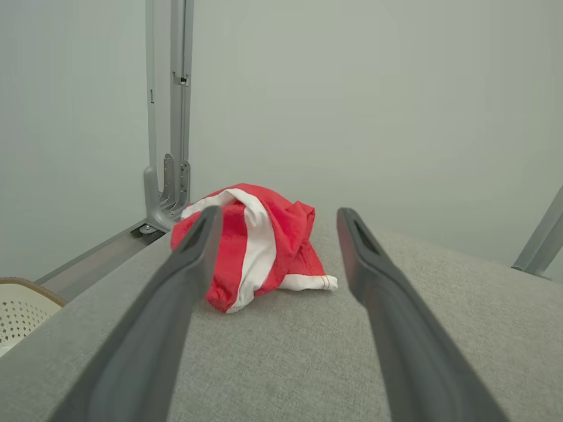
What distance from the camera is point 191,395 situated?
213mm

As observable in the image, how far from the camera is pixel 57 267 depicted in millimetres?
633

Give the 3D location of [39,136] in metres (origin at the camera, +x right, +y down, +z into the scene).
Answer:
(-0.463, -0.143, 0.509)

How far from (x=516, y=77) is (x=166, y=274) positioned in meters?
0.765

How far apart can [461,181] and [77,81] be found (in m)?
0.869

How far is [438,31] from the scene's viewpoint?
0.587m

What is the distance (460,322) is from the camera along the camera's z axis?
1.027ft

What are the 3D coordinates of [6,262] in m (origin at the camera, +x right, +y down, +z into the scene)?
(-0.548, 0.105, 0.529)

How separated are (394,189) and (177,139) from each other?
649 millimetres

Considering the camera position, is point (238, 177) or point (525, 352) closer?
point (525, 352)

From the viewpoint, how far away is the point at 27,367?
21.3cm

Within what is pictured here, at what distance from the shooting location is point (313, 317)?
0.290 m

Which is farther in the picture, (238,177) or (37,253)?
(238,177)

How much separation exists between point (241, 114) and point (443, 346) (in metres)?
0.815

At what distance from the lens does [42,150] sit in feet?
1.718

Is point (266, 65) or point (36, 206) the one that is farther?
point (266, 65)

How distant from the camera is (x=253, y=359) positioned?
24.4cm

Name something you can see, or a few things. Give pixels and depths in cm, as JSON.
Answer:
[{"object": "garment", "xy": [254, 247], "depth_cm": 28.6}]
